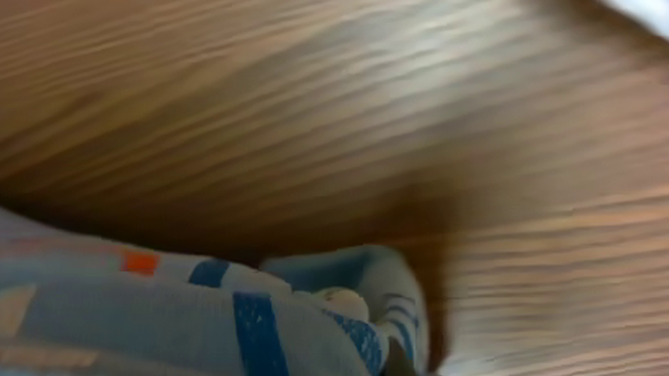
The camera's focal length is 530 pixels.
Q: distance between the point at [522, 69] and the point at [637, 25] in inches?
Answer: 2.2
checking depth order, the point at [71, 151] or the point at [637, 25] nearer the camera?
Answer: point at [637, 25]
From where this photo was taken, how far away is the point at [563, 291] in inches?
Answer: 10.9
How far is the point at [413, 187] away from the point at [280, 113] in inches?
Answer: 3.3
